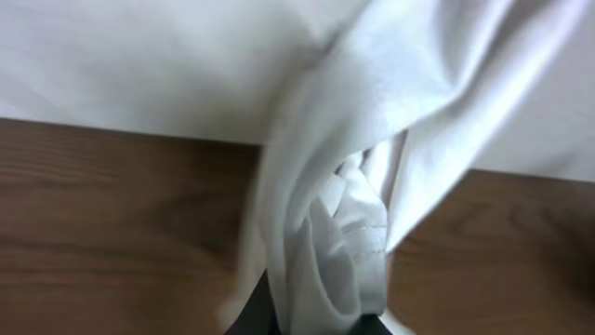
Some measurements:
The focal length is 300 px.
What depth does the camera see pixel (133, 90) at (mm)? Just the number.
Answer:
322
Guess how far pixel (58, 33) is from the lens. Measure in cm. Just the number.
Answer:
27.5
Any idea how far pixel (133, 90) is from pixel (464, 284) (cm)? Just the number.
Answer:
49.4
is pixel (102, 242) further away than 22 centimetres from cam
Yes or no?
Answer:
yes
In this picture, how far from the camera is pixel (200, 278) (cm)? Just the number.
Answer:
29.5
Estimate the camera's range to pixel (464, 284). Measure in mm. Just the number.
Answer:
427
